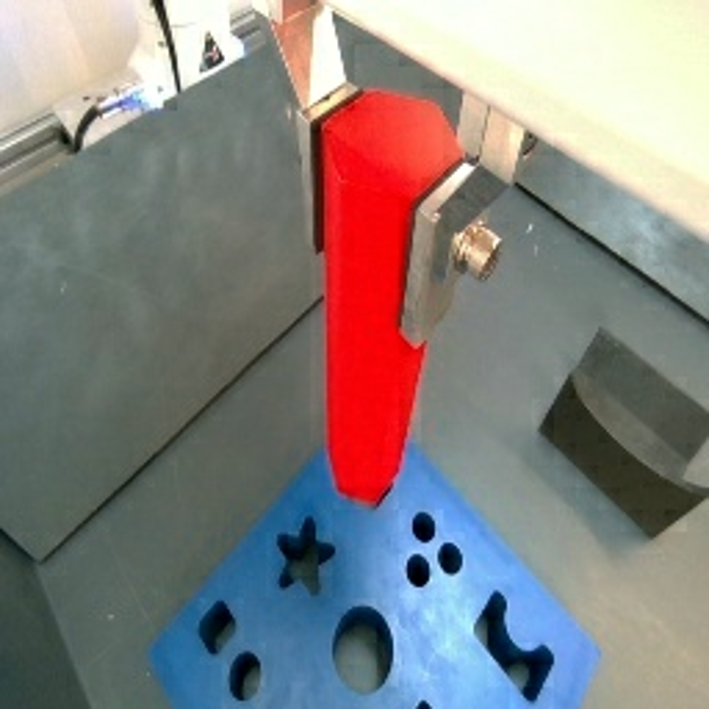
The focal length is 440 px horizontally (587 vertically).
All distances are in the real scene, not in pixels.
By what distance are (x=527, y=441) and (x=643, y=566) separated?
0.123 m

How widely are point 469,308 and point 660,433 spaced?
211 millimetres

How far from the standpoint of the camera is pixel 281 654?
302mm

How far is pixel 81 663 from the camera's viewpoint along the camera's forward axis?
0.345 metres

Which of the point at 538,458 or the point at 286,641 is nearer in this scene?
the point at 286,641

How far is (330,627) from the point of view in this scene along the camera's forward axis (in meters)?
0.311

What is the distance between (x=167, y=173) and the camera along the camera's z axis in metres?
0.409

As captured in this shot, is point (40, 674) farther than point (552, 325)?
No

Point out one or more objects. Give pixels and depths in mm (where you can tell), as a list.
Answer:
- red hexagonal peg (369, 336)
- blue board (264, 652): 303 mm

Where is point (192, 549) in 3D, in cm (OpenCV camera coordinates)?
(-13.7, 12.8, 38.4)

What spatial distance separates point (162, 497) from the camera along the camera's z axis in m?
0.406

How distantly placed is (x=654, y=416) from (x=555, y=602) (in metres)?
0.207

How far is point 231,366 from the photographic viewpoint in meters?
0.457

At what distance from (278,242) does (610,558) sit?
39.8 cm

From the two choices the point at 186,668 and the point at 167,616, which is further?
the point at 167,616

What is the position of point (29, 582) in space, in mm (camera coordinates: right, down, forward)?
(-263, 140, 356)

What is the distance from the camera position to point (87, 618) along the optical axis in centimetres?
35.8

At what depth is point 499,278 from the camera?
1.744 feet
